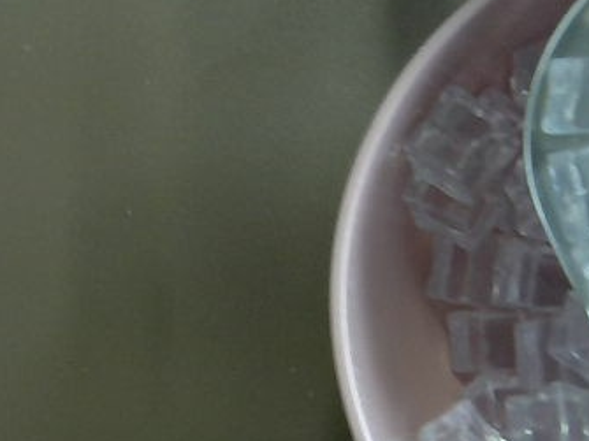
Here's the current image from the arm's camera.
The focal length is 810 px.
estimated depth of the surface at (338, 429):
28.5 centimeters
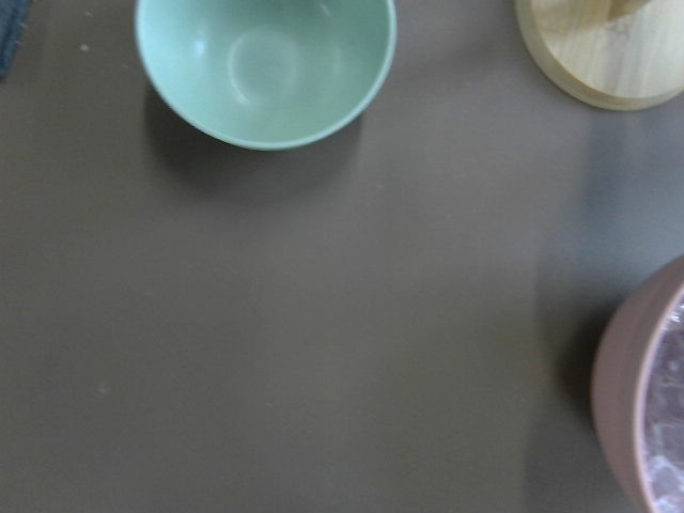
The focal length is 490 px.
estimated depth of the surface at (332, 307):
31.4 centimeters
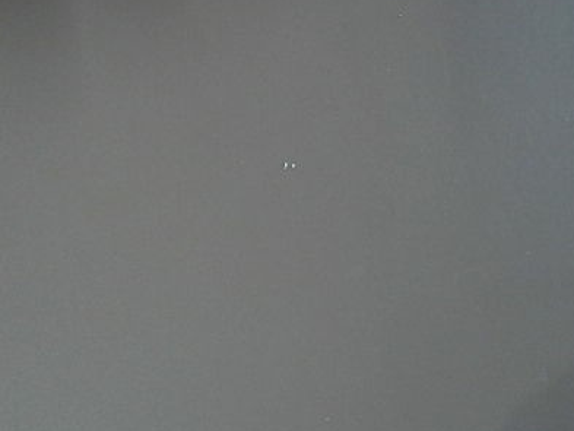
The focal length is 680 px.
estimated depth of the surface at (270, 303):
35.2 centimeters
